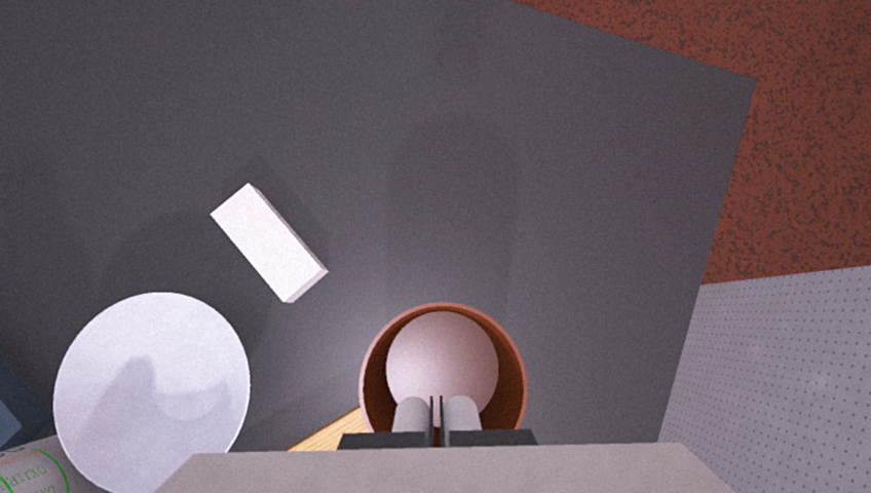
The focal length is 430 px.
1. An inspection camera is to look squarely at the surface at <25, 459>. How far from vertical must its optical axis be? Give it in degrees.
90°.
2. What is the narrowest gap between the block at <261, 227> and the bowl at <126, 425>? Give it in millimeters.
32 millimetres.
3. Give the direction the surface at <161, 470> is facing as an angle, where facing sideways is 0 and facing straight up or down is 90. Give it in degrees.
40°.
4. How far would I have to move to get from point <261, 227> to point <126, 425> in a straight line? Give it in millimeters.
139 millimetres.
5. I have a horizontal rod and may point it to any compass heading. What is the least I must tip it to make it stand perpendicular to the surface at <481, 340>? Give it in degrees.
89°.
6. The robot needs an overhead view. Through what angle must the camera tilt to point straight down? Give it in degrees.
9°.
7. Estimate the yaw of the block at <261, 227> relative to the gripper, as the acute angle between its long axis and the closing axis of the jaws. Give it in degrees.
49°.
